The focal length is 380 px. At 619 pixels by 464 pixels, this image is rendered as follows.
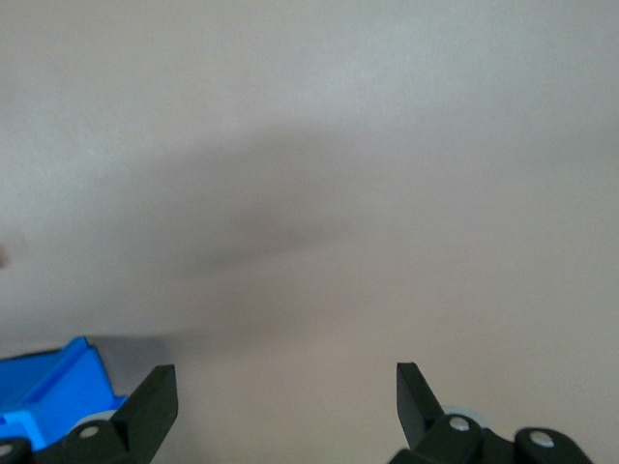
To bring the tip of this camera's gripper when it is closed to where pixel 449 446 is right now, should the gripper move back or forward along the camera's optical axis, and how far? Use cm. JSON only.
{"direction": "back", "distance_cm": 6.9}

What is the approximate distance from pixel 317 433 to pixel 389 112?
508 mm

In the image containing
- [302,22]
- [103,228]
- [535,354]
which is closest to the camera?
[302,22]

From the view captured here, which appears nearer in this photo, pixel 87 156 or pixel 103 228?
pixel 87 156

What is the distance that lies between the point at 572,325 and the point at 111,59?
710mm

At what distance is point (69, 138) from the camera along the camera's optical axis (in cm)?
46.6

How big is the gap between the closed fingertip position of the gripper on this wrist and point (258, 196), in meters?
0.35

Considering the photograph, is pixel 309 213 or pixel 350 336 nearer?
pixel 309 213

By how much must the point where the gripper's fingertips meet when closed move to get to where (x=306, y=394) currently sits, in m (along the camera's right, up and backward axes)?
(0.002, -0.194, -0.422)

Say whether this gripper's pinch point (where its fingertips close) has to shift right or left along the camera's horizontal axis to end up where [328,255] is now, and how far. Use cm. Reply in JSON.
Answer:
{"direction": "right", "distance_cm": 3.4}

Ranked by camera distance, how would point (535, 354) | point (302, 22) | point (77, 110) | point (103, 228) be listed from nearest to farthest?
point (302, 22) < point (77, 110) < point (103, 228) < point (535, 354)

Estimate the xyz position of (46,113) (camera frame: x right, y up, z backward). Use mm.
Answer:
(-327, 148, -457)

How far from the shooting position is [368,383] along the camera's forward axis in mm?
577

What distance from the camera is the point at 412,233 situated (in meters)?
0.50

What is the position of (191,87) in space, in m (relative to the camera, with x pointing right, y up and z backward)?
(-0.143, 0.175, -0.446)

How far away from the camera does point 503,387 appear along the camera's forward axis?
0.58 metres

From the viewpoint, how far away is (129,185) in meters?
0.48

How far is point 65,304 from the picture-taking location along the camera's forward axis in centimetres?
54.1

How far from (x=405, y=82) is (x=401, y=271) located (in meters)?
0.24

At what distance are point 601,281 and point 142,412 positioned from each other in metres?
0.61

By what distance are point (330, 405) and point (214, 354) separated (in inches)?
7.89

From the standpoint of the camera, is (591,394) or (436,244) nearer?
(436,244)

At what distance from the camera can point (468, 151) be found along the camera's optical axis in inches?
18.29

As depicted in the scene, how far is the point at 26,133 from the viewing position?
465 millimetres

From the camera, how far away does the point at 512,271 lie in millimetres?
514

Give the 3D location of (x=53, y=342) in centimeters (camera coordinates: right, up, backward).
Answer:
(-39.2, -16.6, -56.3)

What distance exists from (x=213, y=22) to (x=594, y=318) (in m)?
0.65
